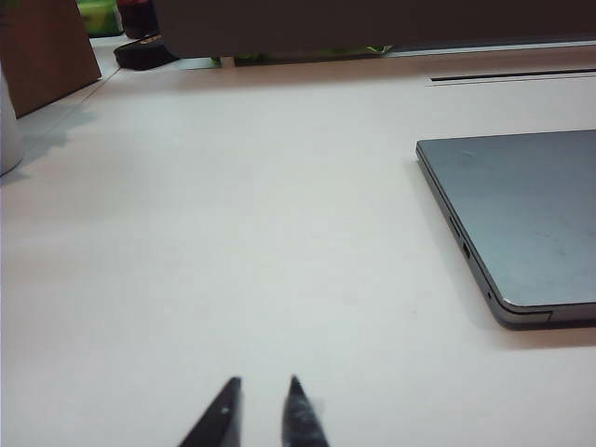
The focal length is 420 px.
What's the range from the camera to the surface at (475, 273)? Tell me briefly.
0.288 m, roughly.
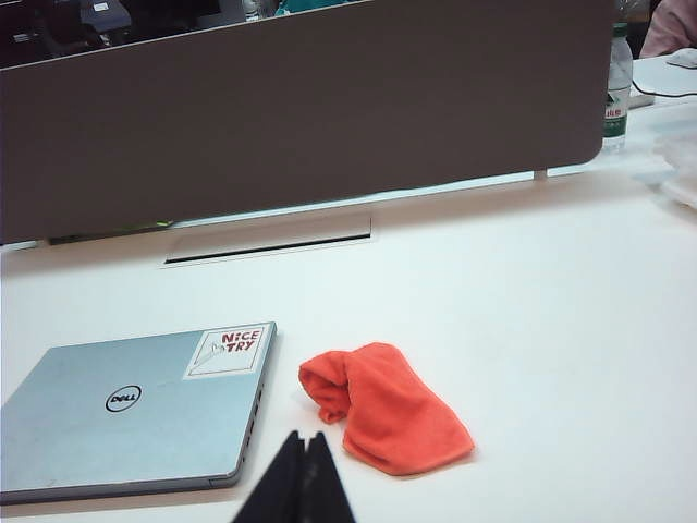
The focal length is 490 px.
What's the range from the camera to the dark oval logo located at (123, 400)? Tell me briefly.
0.572 m, roughly.
